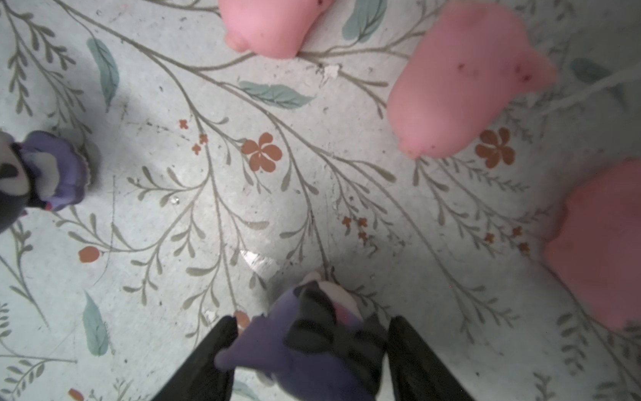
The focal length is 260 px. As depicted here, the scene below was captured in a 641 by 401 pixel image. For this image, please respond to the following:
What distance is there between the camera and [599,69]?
8.8 centimetres

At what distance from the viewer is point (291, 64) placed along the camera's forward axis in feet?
0.31

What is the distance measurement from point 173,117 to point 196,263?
5.8cm

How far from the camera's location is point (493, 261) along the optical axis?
0.10 m

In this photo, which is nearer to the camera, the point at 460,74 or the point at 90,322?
the point at 460,74

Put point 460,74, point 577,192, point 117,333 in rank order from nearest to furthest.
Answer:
point 460,74 → point 577,192 → point 117,333

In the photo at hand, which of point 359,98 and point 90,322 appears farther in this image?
point 90,322

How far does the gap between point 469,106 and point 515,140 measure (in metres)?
0.04

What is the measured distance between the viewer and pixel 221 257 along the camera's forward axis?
11.1 centimetres

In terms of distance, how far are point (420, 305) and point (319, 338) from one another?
5.5 centimetres

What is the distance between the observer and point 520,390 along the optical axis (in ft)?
0.37

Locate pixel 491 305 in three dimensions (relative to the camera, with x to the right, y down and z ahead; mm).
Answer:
(68, 39, 107)

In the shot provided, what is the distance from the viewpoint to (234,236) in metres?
0.11

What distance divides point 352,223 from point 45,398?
0.18 metres

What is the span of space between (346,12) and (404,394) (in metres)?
0.12

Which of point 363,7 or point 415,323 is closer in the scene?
point 363,7

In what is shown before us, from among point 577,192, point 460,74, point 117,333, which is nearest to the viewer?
point 460,74

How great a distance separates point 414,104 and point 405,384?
0.08m

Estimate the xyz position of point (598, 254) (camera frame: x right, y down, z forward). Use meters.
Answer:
(0.084, 0.015, 0.082)

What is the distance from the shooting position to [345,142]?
0.10 meters

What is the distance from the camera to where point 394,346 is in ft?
0.30

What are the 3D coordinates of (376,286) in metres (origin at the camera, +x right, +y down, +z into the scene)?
(0.023, 0.033, 0.109)

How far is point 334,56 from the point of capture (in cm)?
9.3
